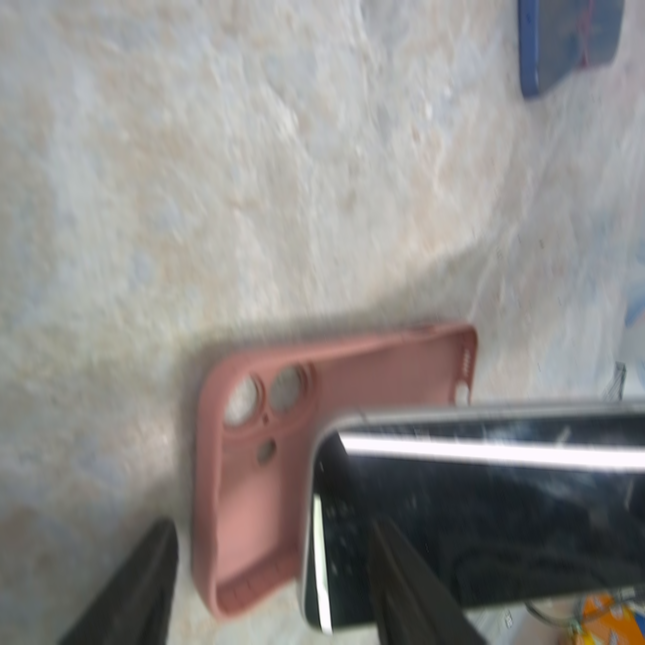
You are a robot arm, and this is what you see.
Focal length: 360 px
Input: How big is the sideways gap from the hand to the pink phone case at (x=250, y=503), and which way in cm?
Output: It's 0.6 cm to the left.
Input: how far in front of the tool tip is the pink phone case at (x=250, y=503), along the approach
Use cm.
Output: About 1.7 cm along the axis.
